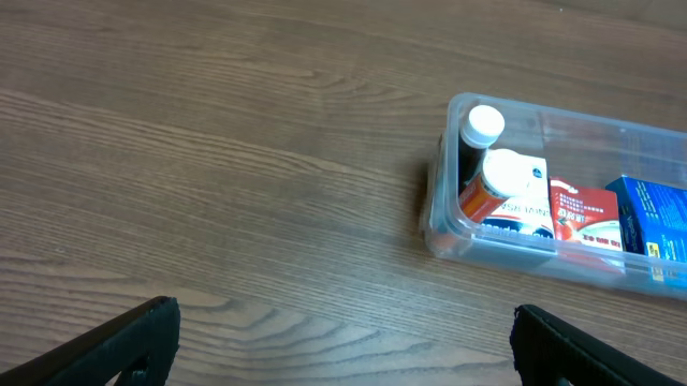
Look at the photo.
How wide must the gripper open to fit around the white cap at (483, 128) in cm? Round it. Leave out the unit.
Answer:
3
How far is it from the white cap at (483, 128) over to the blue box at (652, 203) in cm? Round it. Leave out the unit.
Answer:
23
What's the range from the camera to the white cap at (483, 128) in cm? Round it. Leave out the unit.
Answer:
27
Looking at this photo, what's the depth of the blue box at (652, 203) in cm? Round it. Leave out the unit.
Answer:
35
